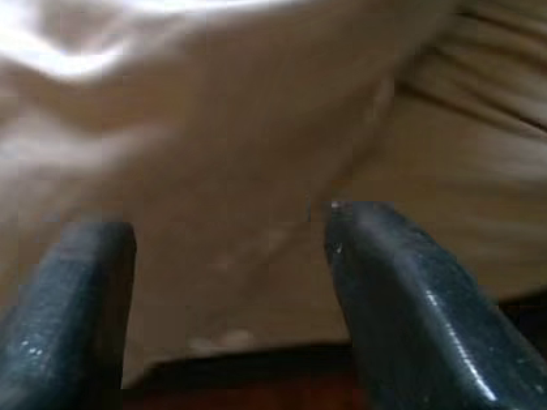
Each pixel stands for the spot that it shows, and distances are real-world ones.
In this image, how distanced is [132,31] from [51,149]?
5.0 centimetres

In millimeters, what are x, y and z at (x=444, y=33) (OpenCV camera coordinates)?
(67, -68, 214)

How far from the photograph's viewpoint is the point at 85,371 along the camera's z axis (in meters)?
0.059

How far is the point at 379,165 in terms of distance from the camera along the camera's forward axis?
22.3cm

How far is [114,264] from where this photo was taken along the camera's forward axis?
0.252 feet

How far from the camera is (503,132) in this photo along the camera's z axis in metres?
0.217

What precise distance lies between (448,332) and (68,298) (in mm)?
45

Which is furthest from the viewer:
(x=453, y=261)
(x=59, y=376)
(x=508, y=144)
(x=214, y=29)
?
(x=508, y=144)

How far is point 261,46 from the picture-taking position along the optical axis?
167 millimetres

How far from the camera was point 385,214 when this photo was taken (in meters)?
0.091

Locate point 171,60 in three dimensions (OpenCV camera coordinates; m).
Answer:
(-0.032, -0.045, 0.162)

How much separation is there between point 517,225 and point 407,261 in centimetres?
17.4

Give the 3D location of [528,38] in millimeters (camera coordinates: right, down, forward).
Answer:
(98, -65, 212)

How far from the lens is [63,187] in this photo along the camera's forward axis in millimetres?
178

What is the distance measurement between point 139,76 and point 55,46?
3.2 cm

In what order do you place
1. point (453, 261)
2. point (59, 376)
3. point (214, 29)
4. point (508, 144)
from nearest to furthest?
1. point (59, 376)
2. point (453, 261)
3. point (214, 29)
4. point (508, 144)

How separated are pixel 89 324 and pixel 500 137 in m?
0.195

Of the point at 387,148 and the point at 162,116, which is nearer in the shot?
the point at 162,116

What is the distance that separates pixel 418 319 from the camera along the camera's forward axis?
2.62 inches

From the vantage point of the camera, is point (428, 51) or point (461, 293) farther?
point (428, 51)

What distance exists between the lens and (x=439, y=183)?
0.222 m

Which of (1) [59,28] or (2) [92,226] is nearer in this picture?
(2) [92,226]

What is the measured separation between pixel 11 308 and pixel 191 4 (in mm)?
123
